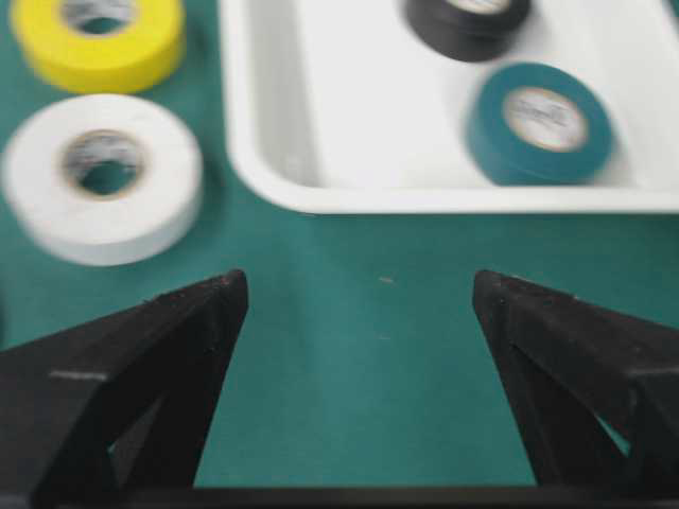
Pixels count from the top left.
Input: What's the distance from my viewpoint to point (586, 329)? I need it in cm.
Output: The depth is 10.4 cm.
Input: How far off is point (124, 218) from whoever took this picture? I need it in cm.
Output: Estimated at 27.7 cm.
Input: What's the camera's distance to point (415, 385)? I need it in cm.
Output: Depth: 28.0 cm.
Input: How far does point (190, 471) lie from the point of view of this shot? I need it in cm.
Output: Approximately 12.2 cm.
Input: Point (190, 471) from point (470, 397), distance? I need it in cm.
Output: It comes to 17.9 cm.
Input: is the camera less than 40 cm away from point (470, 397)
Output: Yes
